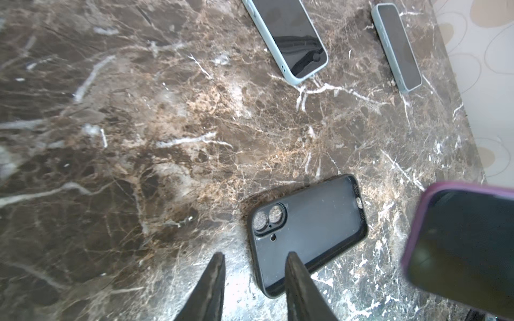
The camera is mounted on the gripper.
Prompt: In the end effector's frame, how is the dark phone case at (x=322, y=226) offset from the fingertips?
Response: Right by 7.4 centimeters; down by 5.9 centimeters; forward by 8.1 centimeters.

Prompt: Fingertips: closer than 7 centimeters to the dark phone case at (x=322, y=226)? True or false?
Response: False.

